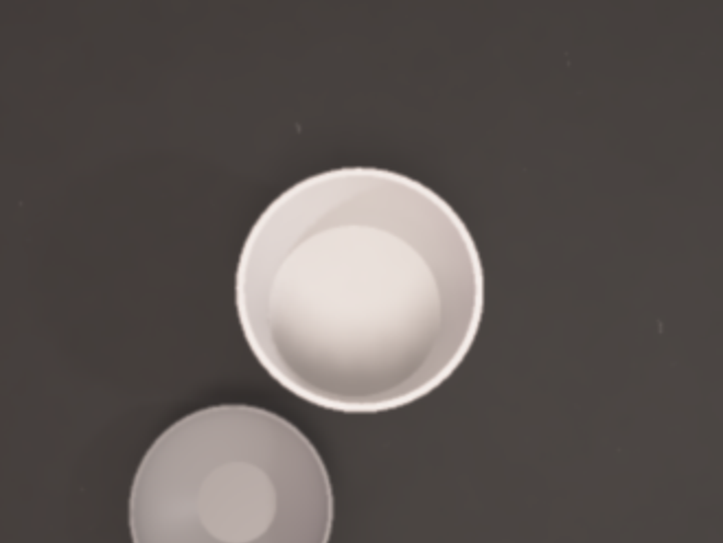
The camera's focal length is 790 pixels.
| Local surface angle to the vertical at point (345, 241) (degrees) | 90° |
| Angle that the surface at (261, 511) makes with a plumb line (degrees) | 89° |
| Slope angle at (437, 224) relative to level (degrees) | 86° |
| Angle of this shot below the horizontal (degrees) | 79° |
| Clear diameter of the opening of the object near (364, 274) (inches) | 4.8 in |
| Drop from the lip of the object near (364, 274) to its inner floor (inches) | 3.5 in |
